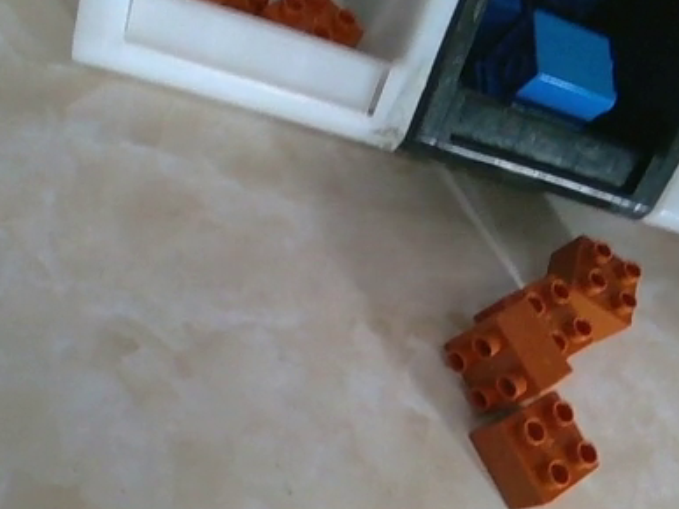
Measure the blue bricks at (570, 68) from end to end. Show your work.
Physical size ~ 3.7 cm
Opposite edges: (556, 111), (584, 28)
Size in the image = sqrt((584 - 556)**2 + (111 - 28)**2) = 88 px
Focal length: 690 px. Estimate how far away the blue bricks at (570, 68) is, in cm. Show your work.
Depth = focal length * physical size / size in the image = 690 * 3.7 / 88 = 29.0 cm
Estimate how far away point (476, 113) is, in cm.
25.8
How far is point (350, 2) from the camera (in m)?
0.310
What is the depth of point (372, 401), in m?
0.245
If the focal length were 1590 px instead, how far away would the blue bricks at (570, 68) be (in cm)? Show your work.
Depth = focal length * physical size / size in the image = 1590 * 3.7 / 88 = 66.9 cm
